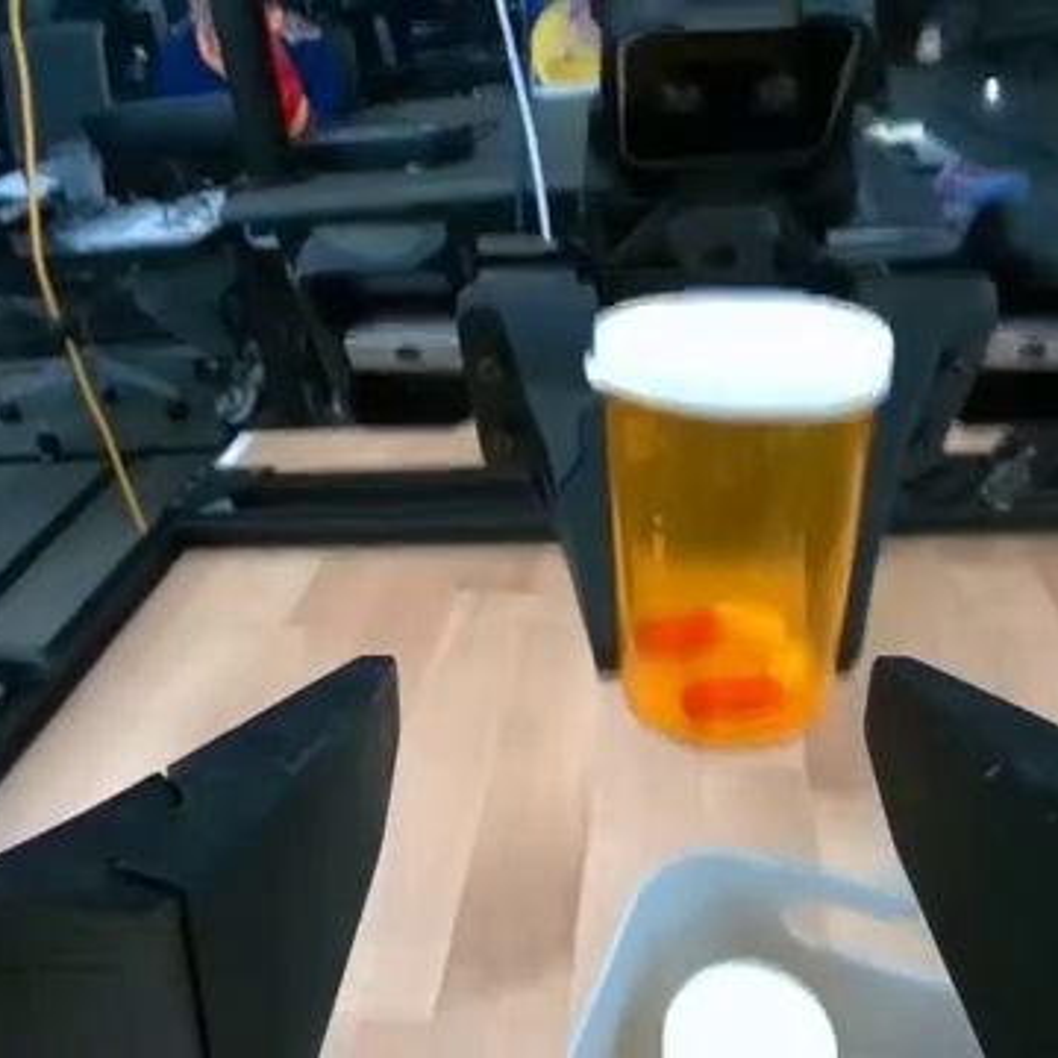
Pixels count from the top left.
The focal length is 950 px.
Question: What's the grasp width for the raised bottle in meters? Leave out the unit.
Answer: 0.040

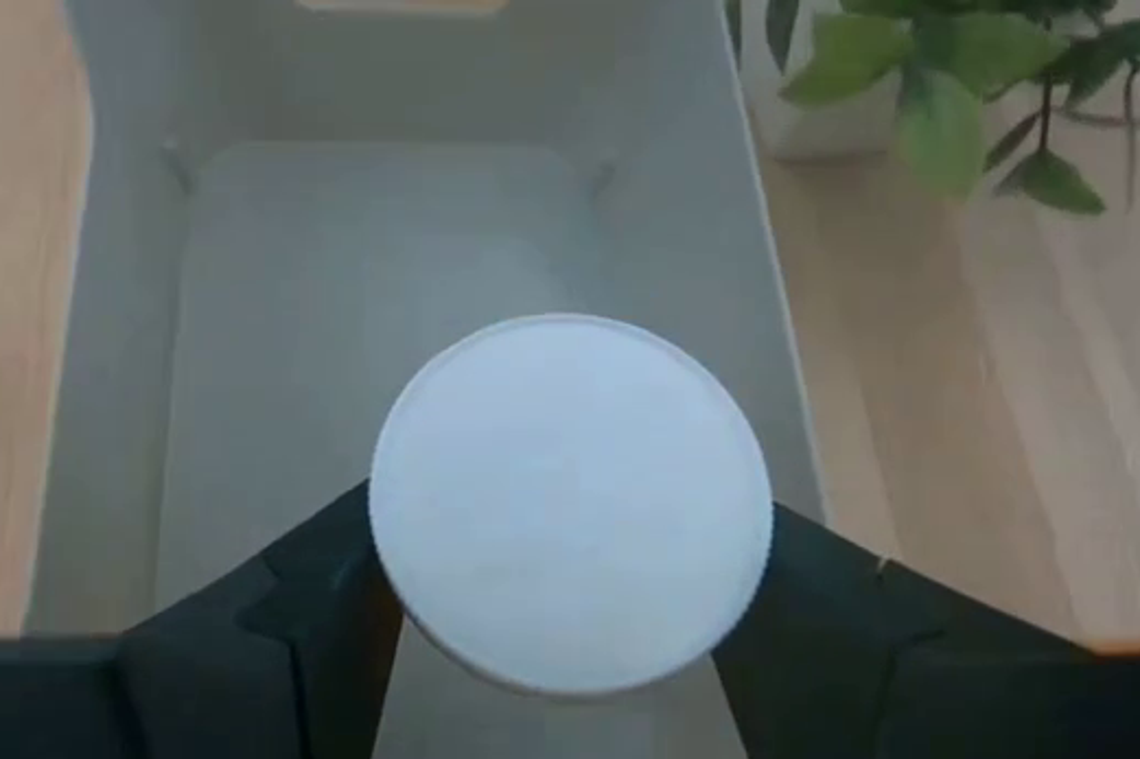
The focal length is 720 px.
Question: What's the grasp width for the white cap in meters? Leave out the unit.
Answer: 0.045

